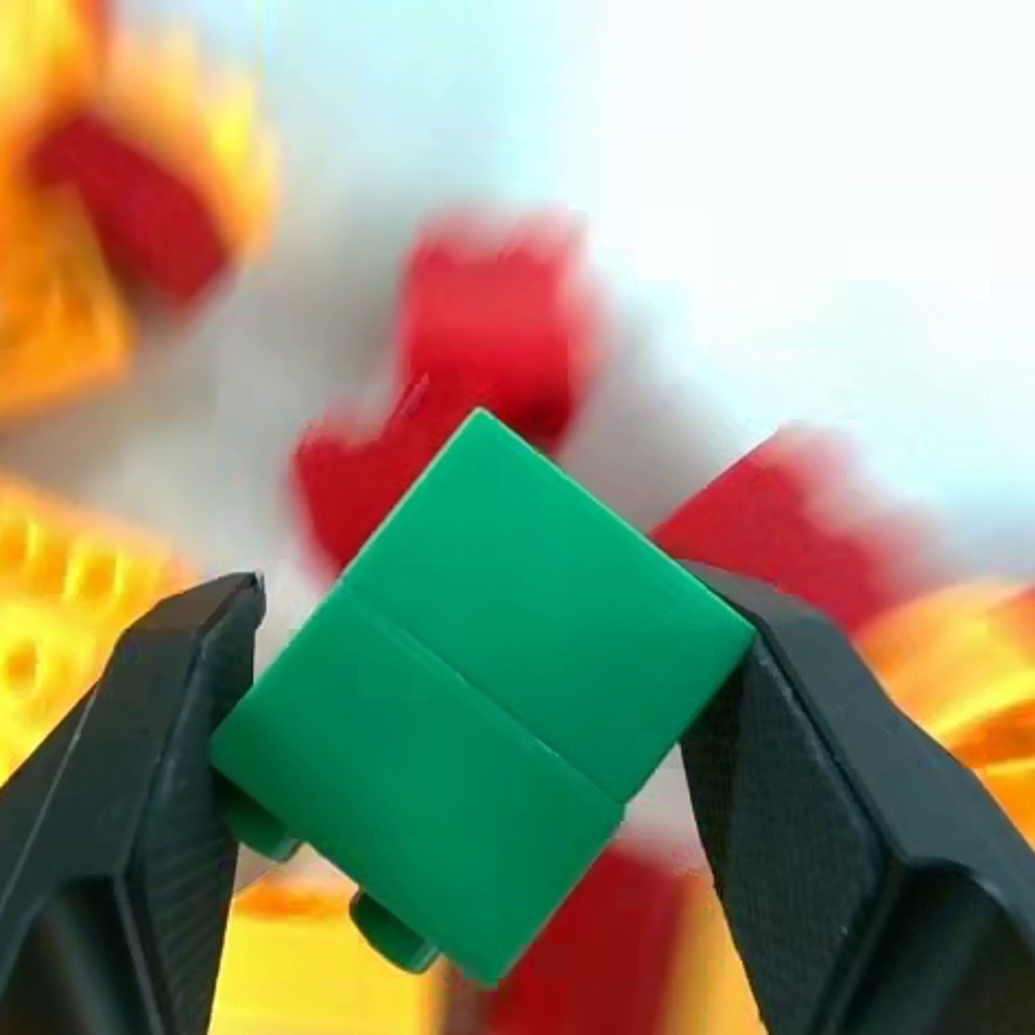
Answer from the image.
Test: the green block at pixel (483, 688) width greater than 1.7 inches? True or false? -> false
